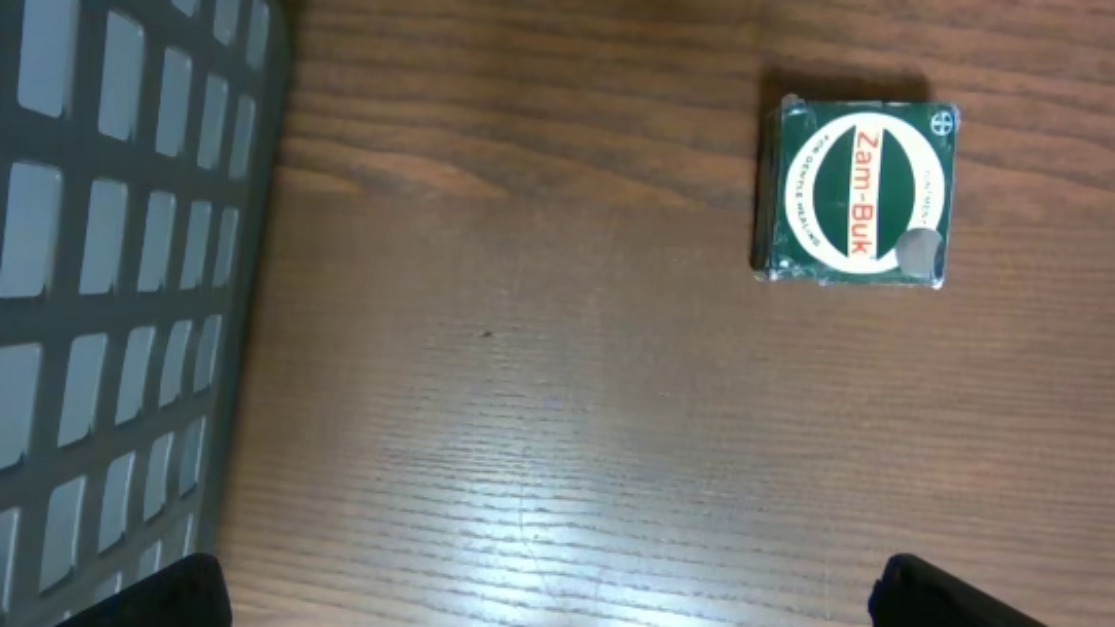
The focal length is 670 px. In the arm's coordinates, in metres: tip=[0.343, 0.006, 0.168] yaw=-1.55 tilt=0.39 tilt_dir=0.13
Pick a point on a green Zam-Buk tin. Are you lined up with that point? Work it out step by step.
Green Zam-Buk tin: pixel (856, 183)
Spot straight below the gripper: (561, 412)
Offset right in the picture ≈ 0.103 m
Offset up in the picture ≈ 0.086 m
Picture right, in the arm's axes = (cos(yaw), sin(yaw)) = (cos(-1.55), sin(-1.55)) = (0.021, -1.000)
Picture up, in the arm's axes = (-sin(yaw), cos(yaw)) = (1.000, 0.021)
Move = offset right * picture right + offset up * picture up = 0.103 * (0.021, -1.000) + 0.086 * (1.000, 0.021) = (0.088, -0.101) m
Target = tip + move = (0.343, 0.006) + (0.088, -0.101) = (0.431, -0.095) m
Length of the move = sqrt(0.088^2 + (-0.101)^2) = 0.134 m
Lined up (within 0.02 m)? 0.134 >= 0.02, so no
